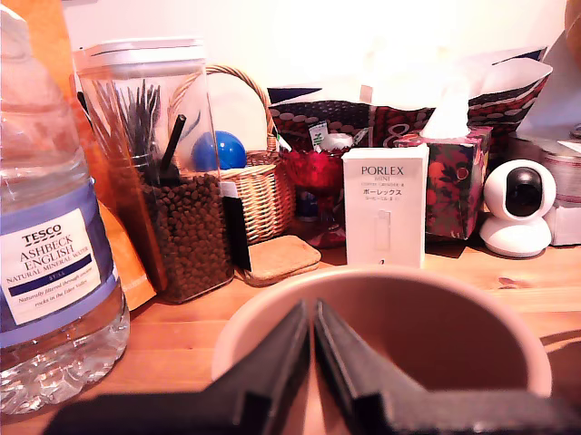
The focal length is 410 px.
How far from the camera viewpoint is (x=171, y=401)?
0.057m

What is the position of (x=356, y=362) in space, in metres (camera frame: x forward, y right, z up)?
(0.089, 0.013, -0.032)

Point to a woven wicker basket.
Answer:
[258, 196]

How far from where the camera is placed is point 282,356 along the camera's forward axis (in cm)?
9.3

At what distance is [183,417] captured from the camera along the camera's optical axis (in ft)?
0.178

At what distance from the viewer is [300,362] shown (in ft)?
0.336

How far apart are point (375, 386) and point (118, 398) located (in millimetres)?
46

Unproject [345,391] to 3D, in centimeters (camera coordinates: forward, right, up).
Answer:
(8.0, 1.0, -3.4)

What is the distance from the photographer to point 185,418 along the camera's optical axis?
54 millimetres

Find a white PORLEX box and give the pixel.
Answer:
(386,209)

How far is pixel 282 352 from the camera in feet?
0.312

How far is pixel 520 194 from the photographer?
0.400 metres

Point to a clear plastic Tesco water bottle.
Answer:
[54, 254]

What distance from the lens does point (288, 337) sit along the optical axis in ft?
0.336
